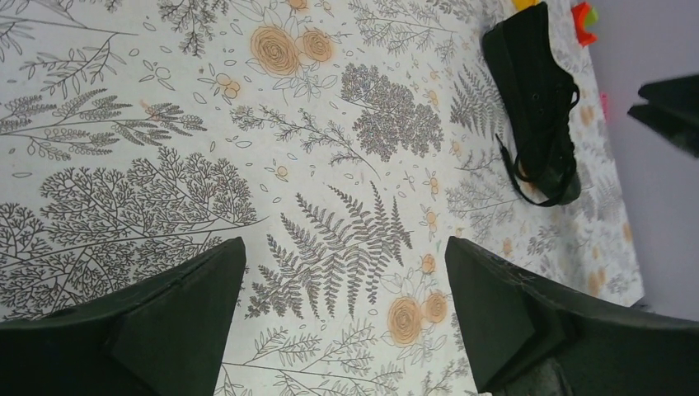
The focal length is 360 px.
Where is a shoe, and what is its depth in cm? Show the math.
Pixel: (540, 91)
Edges: (507, 110), (578, 99)
Size in pixels = √((578 − 507)² + (110 − 99)²) = 72 px
Real size ≈ 8.6 cm
Depth = focal length × real size / size in pixels = 360 × 8.6 / 72 = 43.0 cm
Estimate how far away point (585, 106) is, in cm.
65.4
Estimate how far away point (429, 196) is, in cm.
34.2
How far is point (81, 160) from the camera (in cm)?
18.2
